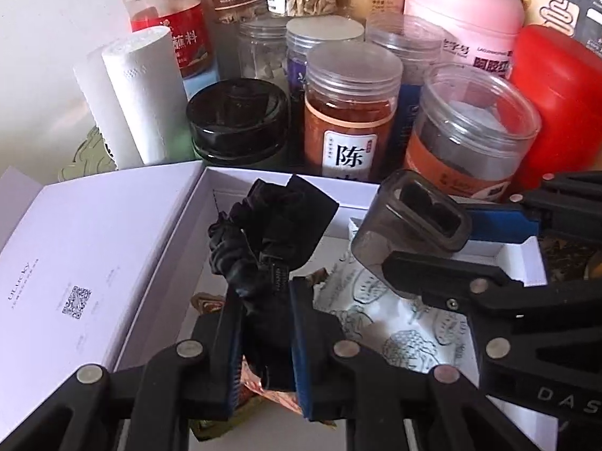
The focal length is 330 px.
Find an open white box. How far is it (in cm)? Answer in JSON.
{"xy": [219, 186], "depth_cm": 24.7}
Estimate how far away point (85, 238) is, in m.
0.222
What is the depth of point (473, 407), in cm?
4.8
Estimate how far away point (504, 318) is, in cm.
8.1
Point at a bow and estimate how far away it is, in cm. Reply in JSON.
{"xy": [272, 226], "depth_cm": 12.9}
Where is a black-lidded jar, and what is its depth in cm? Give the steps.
Location: (237, 119)
Edge pixels: (187, 119), (288, 124)
Size in pixels = √((288 - 187)² + (124 - 119)²) = 101 px
Actual size ≈ 7.6 cm
Depth = focal length × actual size / size in pixels = 330 × 7.6 / 101 = 24.8 cm
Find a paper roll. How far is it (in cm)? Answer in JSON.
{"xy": [144, 92], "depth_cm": 22.6}
